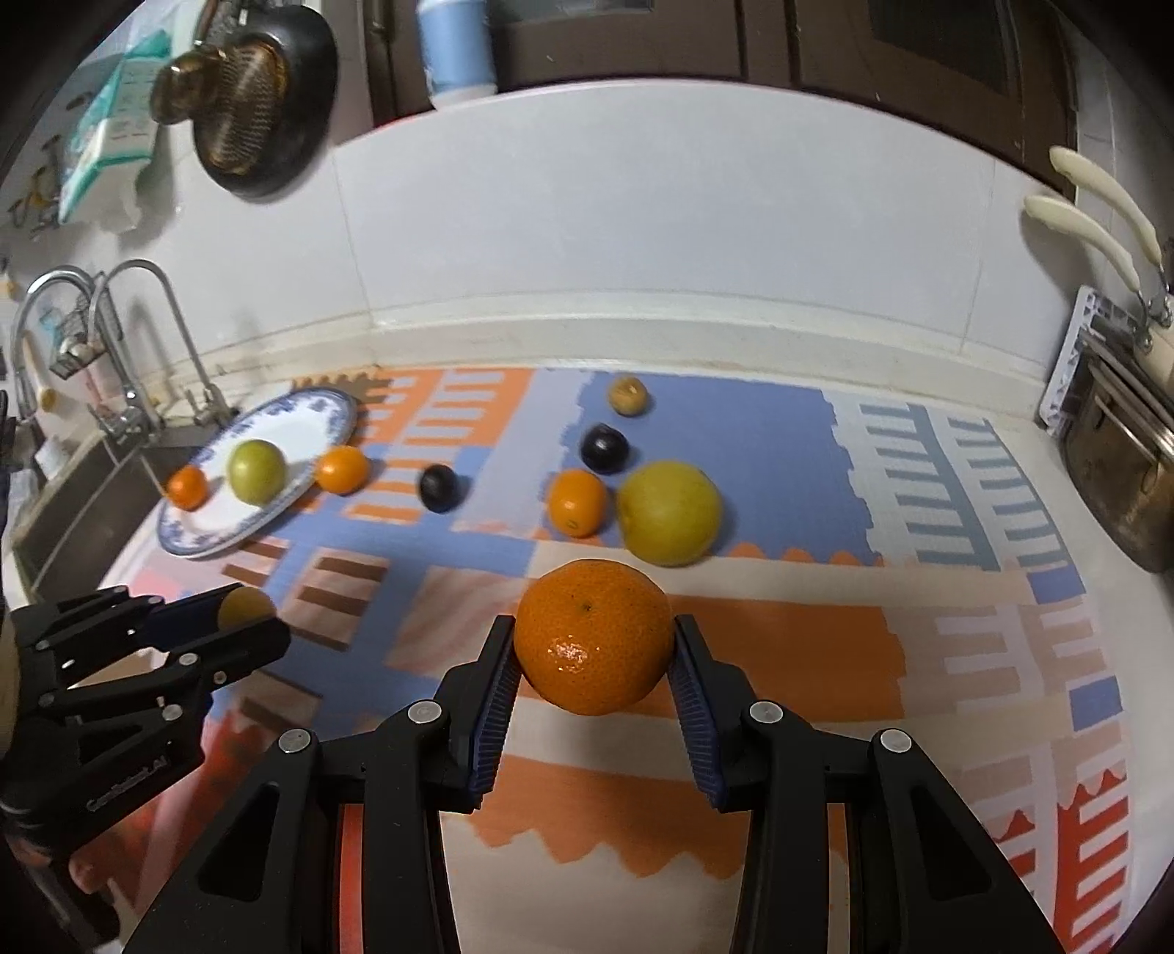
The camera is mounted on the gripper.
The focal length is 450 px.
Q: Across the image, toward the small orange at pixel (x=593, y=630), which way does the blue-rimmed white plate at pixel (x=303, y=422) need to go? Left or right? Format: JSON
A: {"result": "right"}
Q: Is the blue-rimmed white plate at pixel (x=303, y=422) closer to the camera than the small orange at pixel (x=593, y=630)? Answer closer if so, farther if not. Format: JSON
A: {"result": "farther"}
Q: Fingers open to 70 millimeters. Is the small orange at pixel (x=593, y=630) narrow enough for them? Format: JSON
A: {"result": true}
